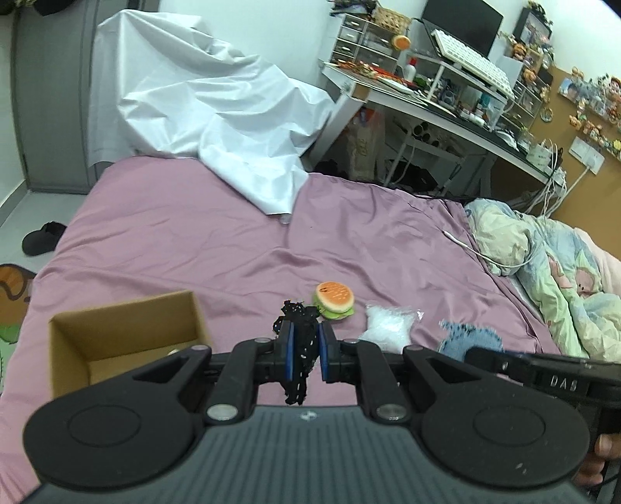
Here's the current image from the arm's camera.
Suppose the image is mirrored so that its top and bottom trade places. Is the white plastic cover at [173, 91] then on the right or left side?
left
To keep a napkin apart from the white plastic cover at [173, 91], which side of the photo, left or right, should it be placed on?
right
